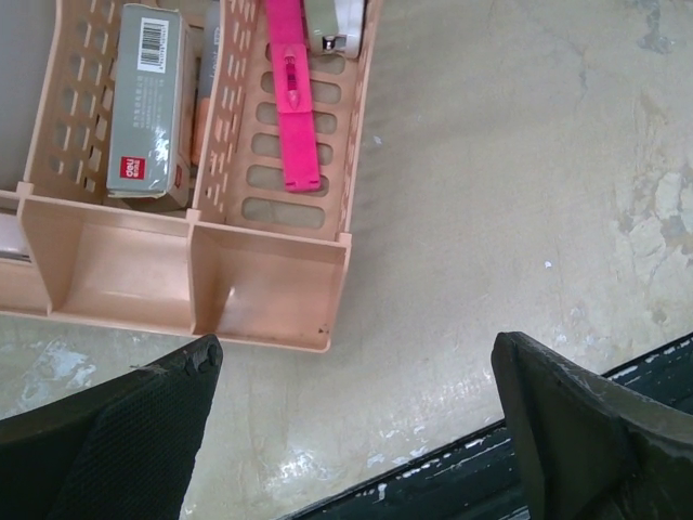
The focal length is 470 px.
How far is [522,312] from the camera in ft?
1.15

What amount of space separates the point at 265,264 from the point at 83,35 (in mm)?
168

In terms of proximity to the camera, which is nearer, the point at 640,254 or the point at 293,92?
the point at 293,92

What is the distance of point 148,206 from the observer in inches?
11.88

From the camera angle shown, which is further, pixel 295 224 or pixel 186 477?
pixel 295 224

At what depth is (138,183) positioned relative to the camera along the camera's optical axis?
0.28 metres

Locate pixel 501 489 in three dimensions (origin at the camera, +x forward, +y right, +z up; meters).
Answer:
(0.330, 0.115, -0.169)

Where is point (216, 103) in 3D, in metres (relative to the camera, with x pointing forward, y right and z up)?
(0.258, -0.069, 0.084)

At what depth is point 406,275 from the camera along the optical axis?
0.34m

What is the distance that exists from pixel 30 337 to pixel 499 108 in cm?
37.2

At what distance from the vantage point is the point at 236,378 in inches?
12.86

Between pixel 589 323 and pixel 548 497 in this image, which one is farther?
pixel 589 323

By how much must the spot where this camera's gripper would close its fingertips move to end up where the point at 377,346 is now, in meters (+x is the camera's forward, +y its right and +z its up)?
(0.189, 0.017, -0.036)

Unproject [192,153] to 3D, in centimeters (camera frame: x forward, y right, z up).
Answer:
(32.2, -10.2, 7.1)

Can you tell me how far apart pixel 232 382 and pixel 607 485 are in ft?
0.91

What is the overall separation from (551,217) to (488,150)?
74 mm

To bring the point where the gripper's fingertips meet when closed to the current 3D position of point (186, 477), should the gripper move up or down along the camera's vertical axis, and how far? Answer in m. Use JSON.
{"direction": "down", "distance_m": 0.031}

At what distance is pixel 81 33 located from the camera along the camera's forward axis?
27.1 centimetres

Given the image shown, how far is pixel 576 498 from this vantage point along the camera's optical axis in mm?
95

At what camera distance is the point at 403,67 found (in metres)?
0.36

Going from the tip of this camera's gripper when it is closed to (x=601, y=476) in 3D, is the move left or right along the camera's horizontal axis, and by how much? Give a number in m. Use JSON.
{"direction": "right", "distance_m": 0.042}

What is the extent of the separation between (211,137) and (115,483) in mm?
200

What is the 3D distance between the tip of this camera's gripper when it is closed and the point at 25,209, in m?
0.19

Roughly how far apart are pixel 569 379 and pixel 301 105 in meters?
0.28

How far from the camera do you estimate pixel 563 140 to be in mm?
368

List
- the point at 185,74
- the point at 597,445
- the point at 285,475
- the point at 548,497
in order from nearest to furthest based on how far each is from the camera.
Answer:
the point at 597,445, the point at 548,497, the point at 185,74, the point at 285,475

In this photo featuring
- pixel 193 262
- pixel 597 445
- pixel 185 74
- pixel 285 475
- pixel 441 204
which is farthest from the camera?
pixel 441 204
